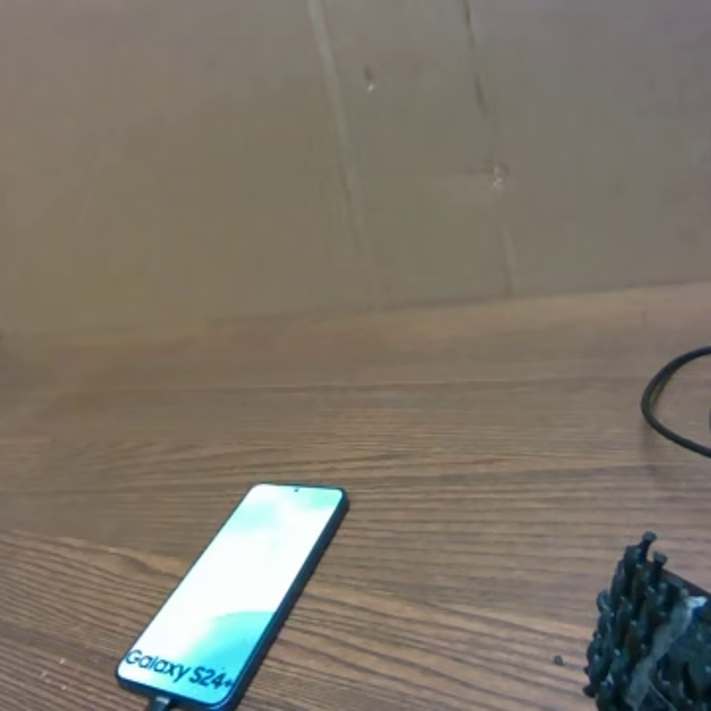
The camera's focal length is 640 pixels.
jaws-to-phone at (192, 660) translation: 5.5 cm left, 20.7 cm down and 15.9 cm forward
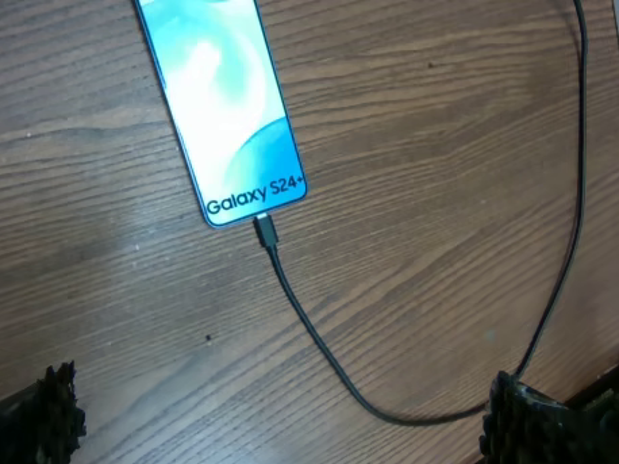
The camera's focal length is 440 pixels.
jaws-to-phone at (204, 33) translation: 5.0 cm left, 7.1 cm up and 23.2 cm forward
